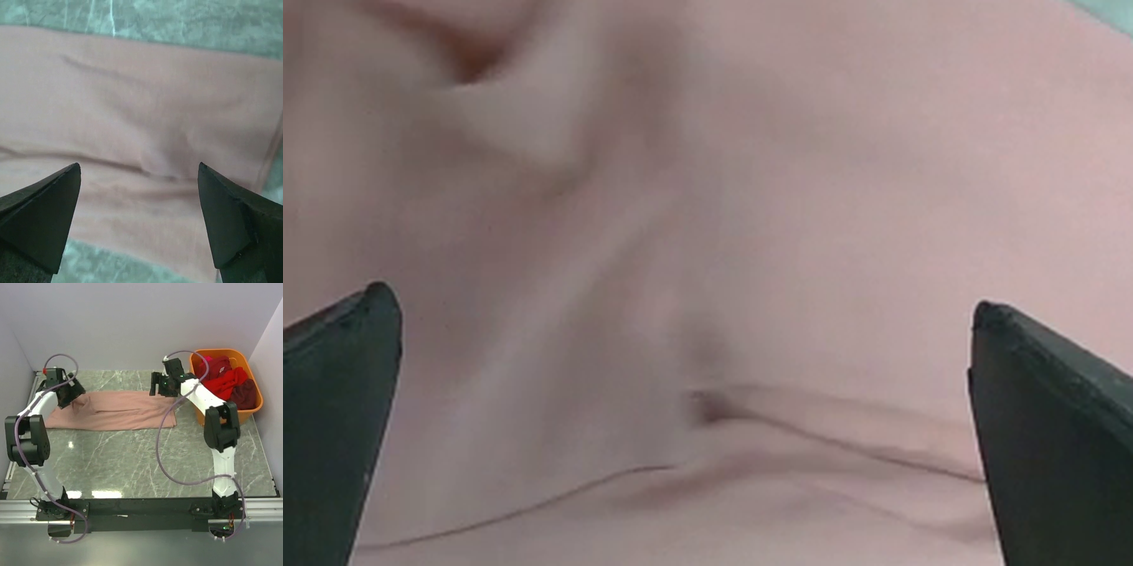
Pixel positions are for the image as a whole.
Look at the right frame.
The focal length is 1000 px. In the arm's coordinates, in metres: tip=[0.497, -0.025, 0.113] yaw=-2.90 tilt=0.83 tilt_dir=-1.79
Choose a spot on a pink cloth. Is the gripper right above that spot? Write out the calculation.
Pink cloth: pixel (929, 171)
Going straight down, the gripper lands at: (518, 215)
Gap right in the picture ~ 0.117 m
Gap up in the picture ~ 0.005 m
Picture right, in the arm's axes = (cos(yaw), sin(yaw)) = (cos(-2.90), sin(-2.90)) = (-0.971, -0.239)
Picture up, in the arm's axes = (-sin(yaw), cos(yaw)) = (0.239, -0.971)
Move = gap right * picture right + gap up * picture up = 0.117 * (-0.971, -0.239) + 0.005 * (0.239, -0.971) = (-0.112, -0.033) m
Goal = tip + move = (0.497, -0.025) + (-0.112, -0.033) = (0.385, -0.058) m
Length of the move = sqrt((-0.112)**2 + (-0.033)**2) = 0.117 m
Lined up (within 0.02 m)? 0.117 >= 0.02, so no
